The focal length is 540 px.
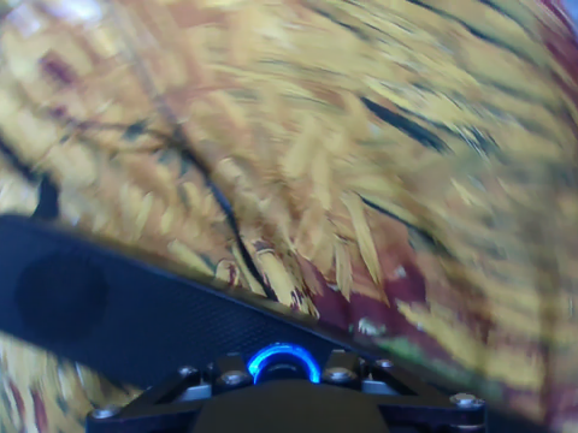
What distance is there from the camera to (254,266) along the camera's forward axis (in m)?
0.33

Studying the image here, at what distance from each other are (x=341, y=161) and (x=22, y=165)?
18.6cm

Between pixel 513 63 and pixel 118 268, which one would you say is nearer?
pixel 118 268

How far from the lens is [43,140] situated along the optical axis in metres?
0.32

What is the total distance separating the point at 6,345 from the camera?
314 millimetres

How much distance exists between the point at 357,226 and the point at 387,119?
0.226 ft

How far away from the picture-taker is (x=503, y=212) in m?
0.34

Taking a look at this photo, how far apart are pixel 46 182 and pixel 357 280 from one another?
19.1cm

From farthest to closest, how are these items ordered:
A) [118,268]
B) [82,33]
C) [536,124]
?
[536,124], [82,33], [118,268]

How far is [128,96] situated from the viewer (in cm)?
32.2

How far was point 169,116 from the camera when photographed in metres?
0.32

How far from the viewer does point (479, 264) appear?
1.106 feet

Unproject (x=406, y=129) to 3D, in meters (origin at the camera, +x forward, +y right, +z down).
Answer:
(0.336, 0.073, -0.054)

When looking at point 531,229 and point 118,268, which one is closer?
point 118,268

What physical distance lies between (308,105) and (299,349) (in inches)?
5.78

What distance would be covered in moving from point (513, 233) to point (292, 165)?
0.14 metres

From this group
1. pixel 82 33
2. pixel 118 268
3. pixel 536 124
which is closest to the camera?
pixel 118 268

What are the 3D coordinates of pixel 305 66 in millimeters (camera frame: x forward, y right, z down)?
(331, 10, -92)

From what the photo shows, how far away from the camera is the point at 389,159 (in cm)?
33.4

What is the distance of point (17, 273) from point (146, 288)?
6.2 cm

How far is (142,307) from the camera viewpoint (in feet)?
0.88

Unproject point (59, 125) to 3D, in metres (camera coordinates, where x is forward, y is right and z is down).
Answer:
(0.318, -0.133, -0.053)

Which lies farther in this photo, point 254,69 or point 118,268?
point 254,69
